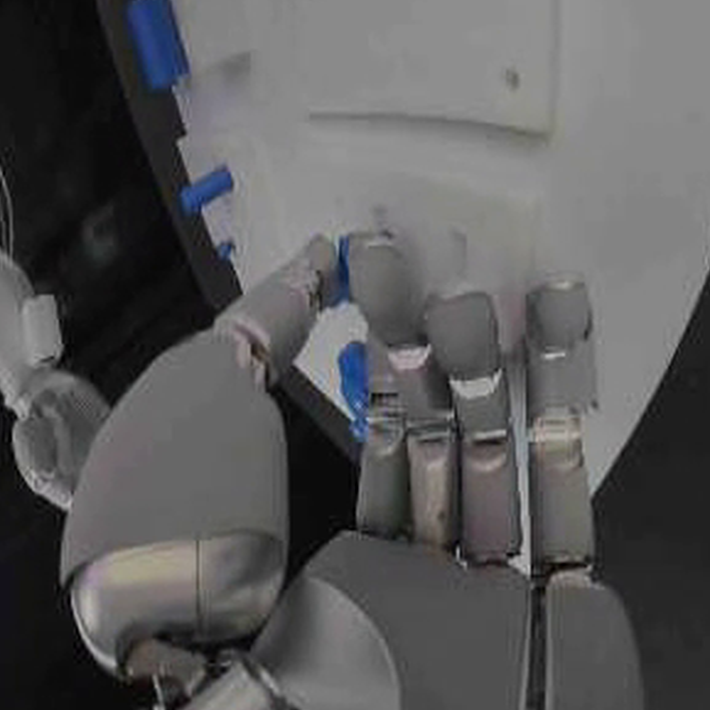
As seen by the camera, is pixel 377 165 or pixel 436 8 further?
pixel 377 165

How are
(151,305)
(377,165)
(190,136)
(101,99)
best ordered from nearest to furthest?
(377,165), (190,136), (101,99), (151,305)

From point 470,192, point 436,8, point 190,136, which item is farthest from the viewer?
point 190,136

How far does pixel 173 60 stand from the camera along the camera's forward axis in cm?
19.5

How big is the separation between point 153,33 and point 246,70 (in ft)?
0.34

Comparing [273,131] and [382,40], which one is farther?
[273,131]

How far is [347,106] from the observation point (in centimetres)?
11.4

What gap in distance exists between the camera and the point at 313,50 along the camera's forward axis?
111mm

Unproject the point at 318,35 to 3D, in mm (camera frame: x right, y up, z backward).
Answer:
(-14, 97, -105)

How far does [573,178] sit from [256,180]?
0.19 metres

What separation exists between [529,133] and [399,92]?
42 mm

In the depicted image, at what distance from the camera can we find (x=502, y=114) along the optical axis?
0.253 ft

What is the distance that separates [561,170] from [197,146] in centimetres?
27.6

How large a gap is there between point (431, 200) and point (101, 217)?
2.301ft

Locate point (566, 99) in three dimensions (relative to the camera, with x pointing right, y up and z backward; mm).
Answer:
(56, 54, -68)

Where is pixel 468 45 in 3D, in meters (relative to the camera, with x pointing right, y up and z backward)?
(0.031, 0.067, -0.073)

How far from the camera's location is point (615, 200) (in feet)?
0.23

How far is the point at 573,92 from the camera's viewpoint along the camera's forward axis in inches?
2.59

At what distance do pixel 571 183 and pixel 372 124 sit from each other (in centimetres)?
7.7

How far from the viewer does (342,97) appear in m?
0.11

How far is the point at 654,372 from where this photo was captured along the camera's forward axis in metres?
0.08

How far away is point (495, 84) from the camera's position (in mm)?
74

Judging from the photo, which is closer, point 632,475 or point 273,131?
point 632,475
